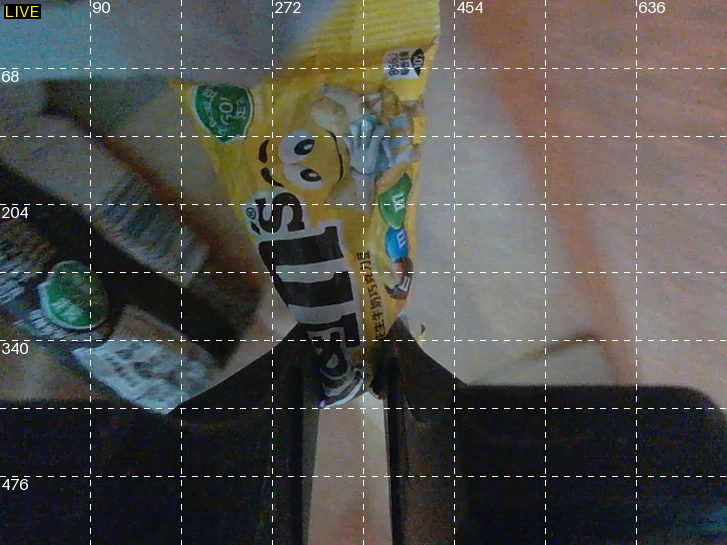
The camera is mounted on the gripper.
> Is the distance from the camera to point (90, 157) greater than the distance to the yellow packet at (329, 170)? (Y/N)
Y
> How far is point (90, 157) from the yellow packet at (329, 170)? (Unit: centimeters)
10 cm
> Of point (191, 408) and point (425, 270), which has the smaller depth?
Point (191, 408)
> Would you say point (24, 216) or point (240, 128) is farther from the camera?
Point (24, 216)
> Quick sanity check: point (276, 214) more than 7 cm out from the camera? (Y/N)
Y
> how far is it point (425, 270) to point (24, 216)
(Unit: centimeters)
21 cm
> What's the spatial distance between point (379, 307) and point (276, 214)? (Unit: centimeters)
4 cm
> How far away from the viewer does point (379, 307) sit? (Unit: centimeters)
12 cm
